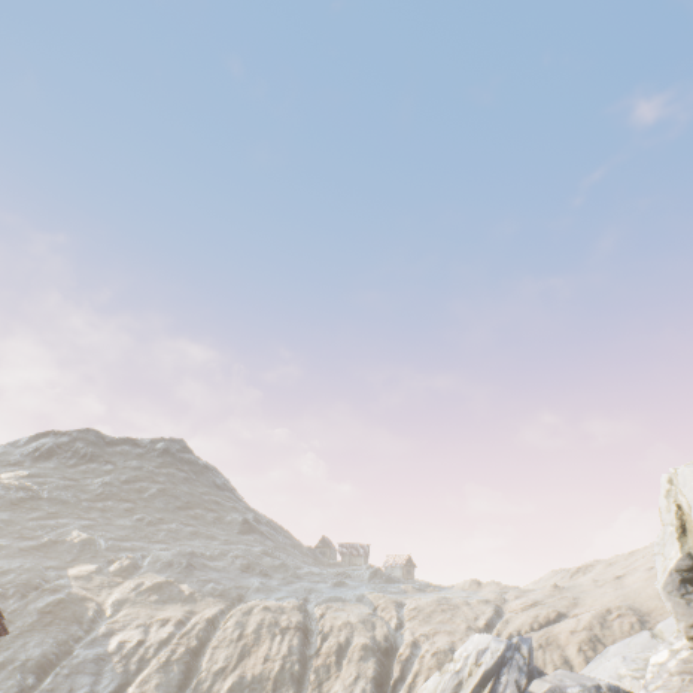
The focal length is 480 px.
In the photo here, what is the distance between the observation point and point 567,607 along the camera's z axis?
48078 mm

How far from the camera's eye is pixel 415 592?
65010 mm

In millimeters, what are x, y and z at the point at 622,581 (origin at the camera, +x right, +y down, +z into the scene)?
(30586, 26775, 54542)

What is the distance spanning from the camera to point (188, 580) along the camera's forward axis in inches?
2233

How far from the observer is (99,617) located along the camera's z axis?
44.1 m

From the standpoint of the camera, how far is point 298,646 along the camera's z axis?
4140 cm

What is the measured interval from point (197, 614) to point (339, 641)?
1611 cm

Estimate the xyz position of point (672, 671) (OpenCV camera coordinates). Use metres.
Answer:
(14.66, 14.87, 21.98)

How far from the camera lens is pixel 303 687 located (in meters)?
36.6

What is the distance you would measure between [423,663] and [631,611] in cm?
1918

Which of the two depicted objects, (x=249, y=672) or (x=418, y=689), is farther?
(x=249, y=672)

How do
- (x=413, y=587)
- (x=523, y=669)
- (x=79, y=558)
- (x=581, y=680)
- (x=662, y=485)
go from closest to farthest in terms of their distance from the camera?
1. (x=581, y=680)
2. (x=523, y=669)
3. (x=662, y=485)
4. (x=79, y=558)
5. (x=413, y=587)

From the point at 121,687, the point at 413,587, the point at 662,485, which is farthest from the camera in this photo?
the point at 413,587

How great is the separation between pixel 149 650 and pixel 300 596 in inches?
891

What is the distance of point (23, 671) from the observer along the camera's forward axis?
3309 centimetres

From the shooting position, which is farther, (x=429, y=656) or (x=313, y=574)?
(x=313, y=574)

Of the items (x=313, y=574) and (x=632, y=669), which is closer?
(x=632, y=669)

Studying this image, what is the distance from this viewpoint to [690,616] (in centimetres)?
2254

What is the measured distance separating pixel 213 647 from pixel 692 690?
3546 cm

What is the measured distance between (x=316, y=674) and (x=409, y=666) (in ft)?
25.3

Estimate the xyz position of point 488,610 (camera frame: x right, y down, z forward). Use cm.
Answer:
(1490, 2863, 5097)

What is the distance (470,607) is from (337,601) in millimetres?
14919

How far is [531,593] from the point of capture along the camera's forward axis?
57.9 meters
